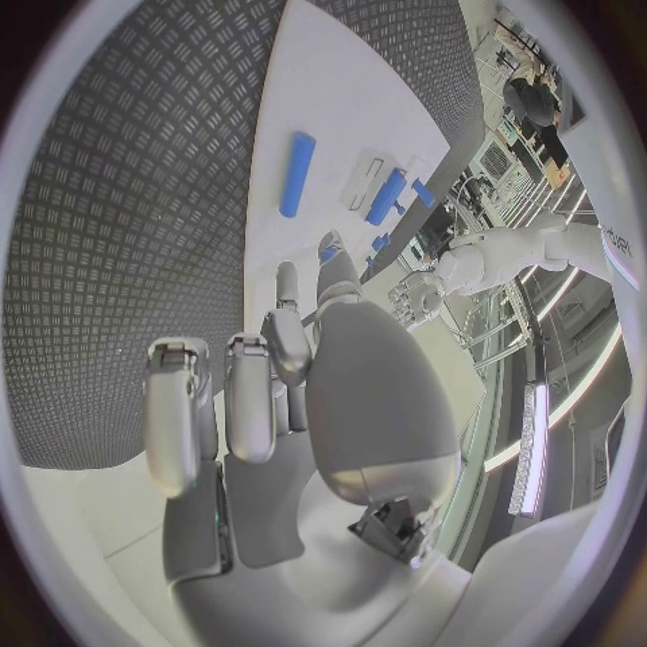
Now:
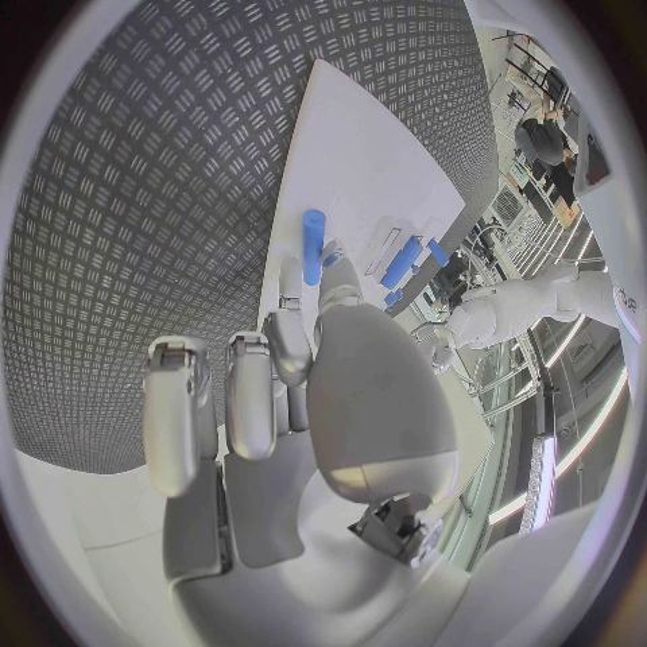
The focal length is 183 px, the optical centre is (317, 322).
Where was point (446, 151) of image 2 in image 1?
[426, 87]
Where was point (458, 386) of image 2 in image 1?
[450, 338]
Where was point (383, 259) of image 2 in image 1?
[367, 193]
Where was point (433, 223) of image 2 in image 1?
[417, 161]
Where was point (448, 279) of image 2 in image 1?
[436, 233]
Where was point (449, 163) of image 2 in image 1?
[430, 101]
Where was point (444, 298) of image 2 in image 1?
[432, 253]
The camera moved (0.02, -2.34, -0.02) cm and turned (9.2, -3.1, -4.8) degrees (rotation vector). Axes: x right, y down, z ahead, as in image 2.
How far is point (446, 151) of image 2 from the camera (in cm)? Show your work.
Match in image 1: (426, 87)
Lens distortion: too large to triangulate
Estimated depth ≈ 13.3 cm
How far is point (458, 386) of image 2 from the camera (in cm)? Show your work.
Match in image 1: (450, 338)
Lens distortion: too large to triangulate
Estimated depth ≈ 104.5 cm
